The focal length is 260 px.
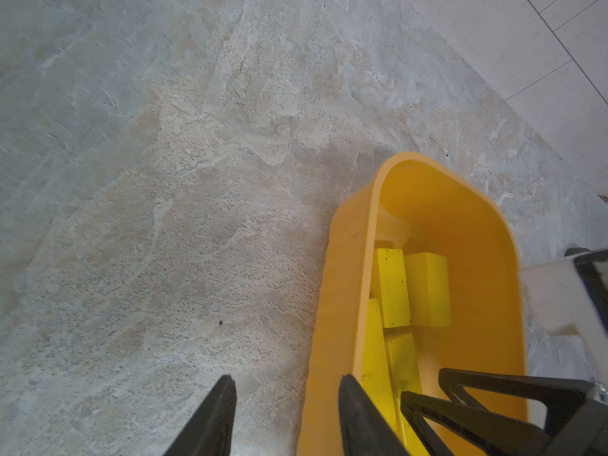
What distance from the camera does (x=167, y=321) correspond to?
14.3 cm

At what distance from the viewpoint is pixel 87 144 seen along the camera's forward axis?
0.142 meters

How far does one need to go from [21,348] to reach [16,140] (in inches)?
3.93

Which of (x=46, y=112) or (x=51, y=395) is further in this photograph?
(x=46, y=112)

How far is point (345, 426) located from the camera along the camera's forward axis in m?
0.081

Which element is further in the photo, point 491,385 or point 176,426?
point 491,385

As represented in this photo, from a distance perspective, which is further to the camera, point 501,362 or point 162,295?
point 501,362

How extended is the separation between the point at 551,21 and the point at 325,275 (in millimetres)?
460

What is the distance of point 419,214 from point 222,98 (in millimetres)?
192

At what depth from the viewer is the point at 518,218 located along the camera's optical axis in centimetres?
38.0

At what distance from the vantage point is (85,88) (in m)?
0.148

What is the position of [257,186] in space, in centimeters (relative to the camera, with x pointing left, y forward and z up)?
(3.6, 19.0, 2.8)

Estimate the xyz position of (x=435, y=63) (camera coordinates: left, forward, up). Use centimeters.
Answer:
(-17.1, 35.5, 20.1)

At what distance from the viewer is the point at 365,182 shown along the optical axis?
0.245m

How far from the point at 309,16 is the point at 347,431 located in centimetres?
30.6

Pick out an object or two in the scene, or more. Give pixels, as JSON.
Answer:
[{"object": "orange-yellow tub", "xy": [349, 253]}]

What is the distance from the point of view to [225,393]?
7.9cm

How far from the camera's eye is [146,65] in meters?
0.169
